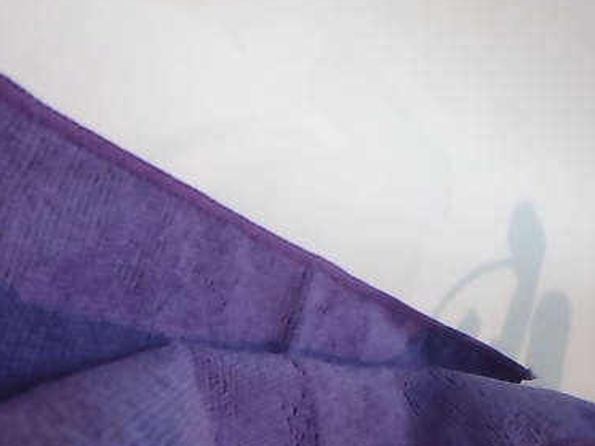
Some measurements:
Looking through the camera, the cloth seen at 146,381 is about 164 millimeters away.
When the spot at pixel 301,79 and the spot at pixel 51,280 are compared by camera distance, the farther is the spot at pixel 301,79.
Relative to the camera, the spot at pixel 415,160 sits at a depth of 290 millimeters.
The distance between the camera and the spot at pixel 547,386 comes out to 450 millimeters.
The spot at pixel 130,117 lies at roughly 179 millimeters from the camera.
